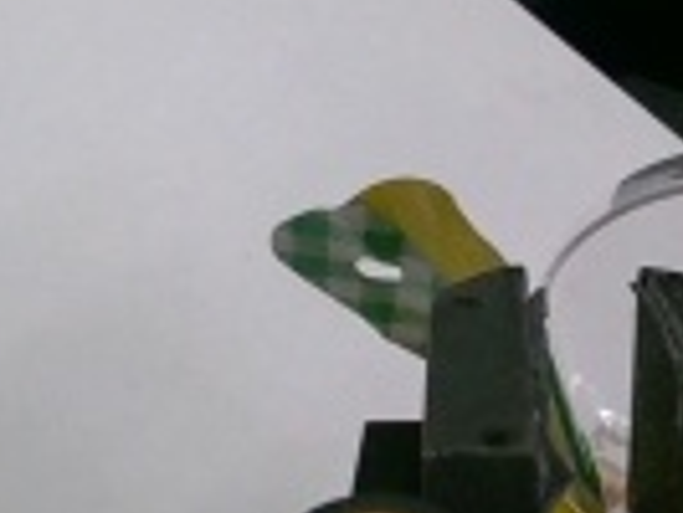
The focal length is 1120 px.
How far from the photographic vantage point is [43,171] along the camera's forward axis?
0.372 metres

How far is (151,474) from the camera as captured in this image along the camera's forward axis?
1.048ft

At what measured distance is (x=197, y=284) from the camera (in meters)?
0.363

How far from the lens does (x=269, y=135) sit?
412 mm

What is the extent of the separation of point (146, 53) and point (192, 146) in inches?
1.71

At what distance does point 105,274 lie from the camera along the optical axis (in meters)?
0.356

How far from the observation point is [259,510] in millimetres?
322

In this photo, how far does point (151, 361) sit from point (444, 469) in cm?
27.0

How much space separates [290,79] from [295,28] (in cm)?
2.9

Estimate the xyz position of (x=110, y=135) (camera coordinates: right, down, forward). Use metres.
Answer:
(-0.076, -0.040, 0.390)

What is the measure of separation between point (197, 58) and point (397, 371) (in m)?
0.143

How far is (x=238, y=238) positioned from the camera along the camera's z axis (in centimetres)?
38.0

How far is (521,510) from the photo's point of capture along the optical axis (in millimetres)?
78

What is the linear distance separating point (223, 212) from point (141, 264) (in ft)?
0.122

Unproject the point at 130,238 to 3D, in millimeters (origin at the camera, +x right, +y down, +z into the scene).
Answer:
(-66, -5, 367)

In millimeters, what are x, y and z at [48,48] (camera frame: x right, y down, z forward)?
(-99, -71, 406)

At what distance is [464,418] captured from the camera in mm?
83
